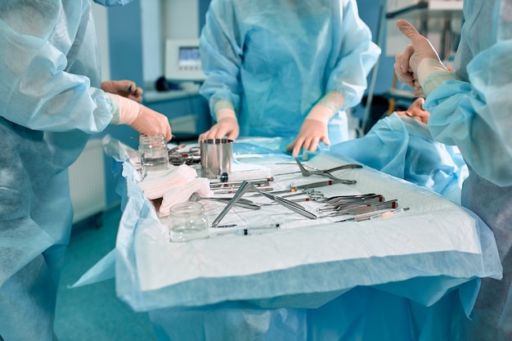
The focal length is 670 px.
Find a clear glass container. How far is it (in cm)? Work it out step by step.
Location: (153, 154)
Edges: (152, 136), (154, 171)
Size in the image = √((154 − 152)² + (171 − 136)²) = 35 px
Actual size ≈ 8.0 cm
Distance = focal length × actual size ÷ size in the image = 670 × 8.0 ÷ 35 = 153.1 cm
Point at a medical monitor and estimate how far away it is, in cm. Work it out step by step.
Location: (183, 60)
Edges: (176, 39), (190, 81)
Size in the image = √((190 − 176)² + (81 − 39)²) = 44 px
Actual size ≈ 23.5 cm
Distance = focal length × actual size ÷ size in the image = 670 × 23.5 ÷ 44 = 357.8 cm
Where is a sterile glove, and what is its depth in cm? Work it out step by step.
Location: (419, 62)
Edges: (400, 20), (433, 90)
Size in the image = √((433 − 400)² + (90 − 20)²) = 77 px
Actual size ≈ 16.4 cm
Distance = focal length × actual size ÷ size in the image = 670 × 16.4 ÷ 77 = 142.7 cm
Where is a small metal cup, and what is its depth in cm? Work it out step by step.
Location: (216, 157)
Edges: (212, 178), (220, 138)
Size in the image = √((220 − 212)² + (178 − 138)²) = 41 px
Actual size ≈ 9.4 cm
Distance = focal length × actual size ÷ size in the image = 670 × 9.4 ÷ 41 = 153.6 cm
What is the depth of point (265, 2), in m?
1.876
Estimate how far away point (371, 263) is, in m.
1.118
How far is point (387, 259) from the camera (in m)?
1.127
